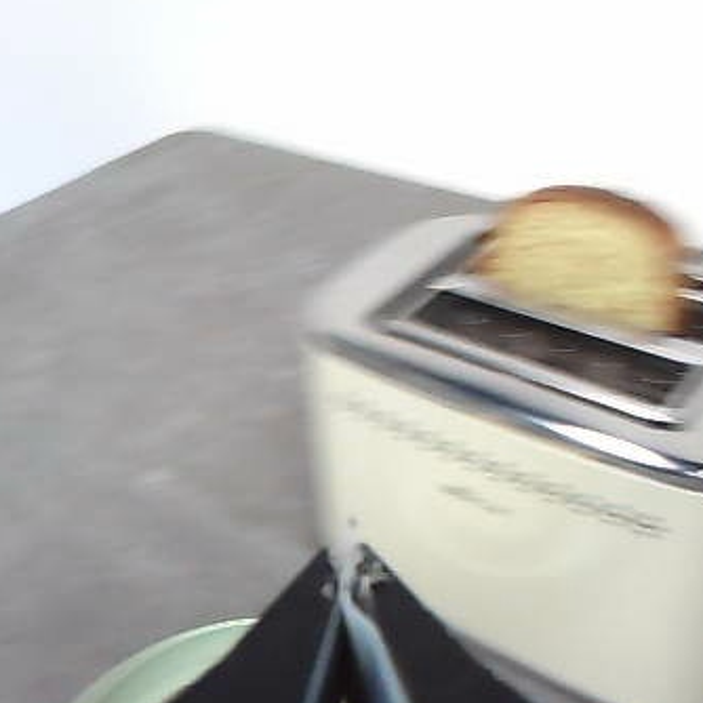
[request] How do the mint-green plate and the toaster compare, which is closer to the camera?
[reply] toaster
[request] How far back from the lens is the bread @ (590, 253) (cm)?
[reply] 45.4
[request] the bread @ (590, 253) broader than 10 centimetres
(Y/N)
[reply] N
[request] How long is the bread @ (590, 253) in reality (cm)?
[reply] 9.4
